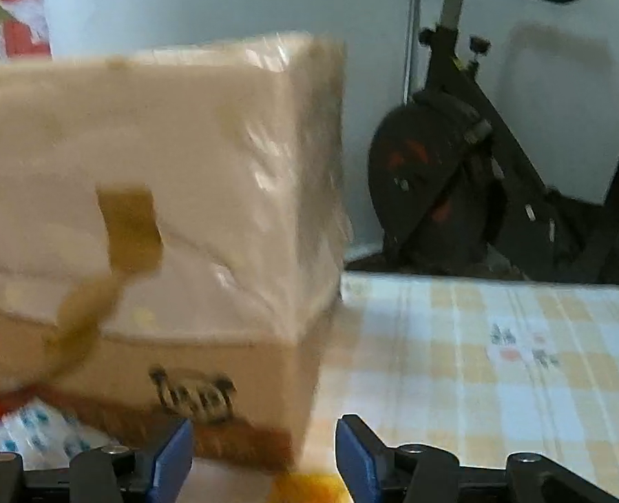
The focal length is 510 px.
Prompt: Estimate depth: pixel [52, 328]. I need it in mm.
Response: 242 mm

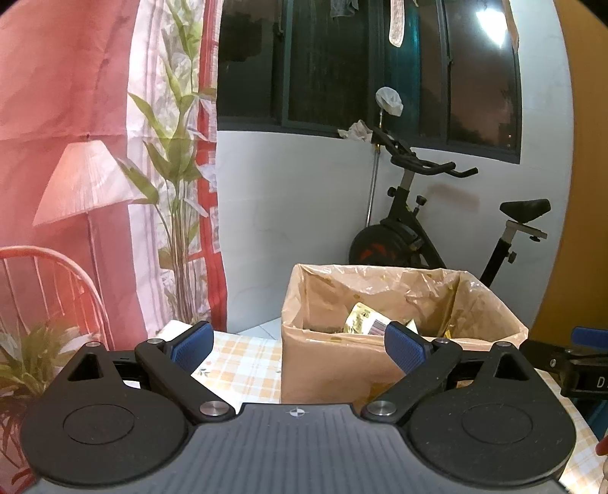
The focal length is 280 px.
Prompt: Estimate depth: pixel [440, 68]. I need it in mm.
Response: 1316 mm

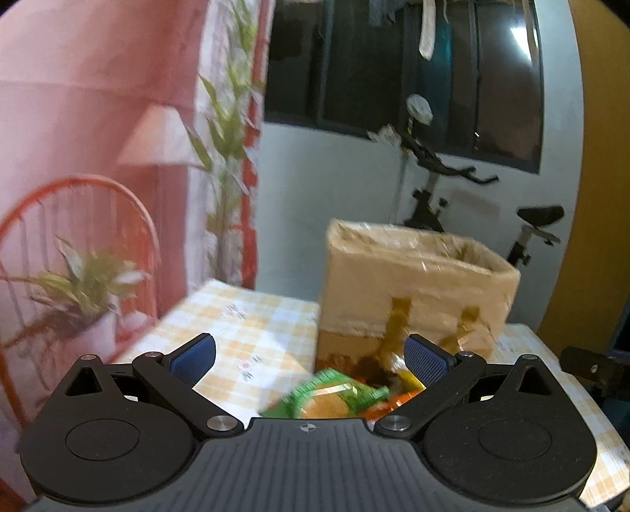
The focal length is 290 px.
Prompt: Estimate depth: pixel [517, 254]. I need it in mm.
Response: 1077 mm

